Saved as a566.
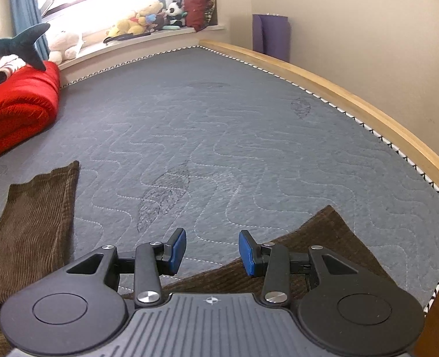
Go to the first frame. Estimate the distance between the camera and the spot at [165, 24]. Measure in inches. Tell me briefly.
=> Estimated at 42.3 inches.
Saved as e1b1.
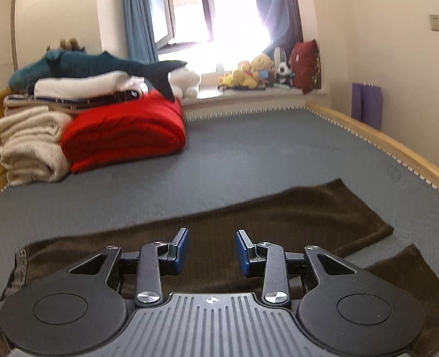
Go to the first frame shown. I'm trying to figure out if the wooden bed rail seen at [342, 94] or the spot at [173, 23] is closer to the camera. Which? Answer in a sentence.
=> The wooden bed rail seen at [342, 94] is the nearer one.
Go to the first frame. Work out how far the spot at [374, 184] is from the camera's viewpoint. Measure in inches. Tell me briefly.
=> Somewhere near 11.8 inches.
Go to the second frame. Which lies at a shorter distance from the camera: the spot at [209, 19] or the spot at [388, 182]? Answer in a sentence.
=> The spot at [388, 182] is closest.
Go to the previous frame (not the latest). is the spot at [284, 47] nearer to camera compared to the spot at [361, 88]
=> No
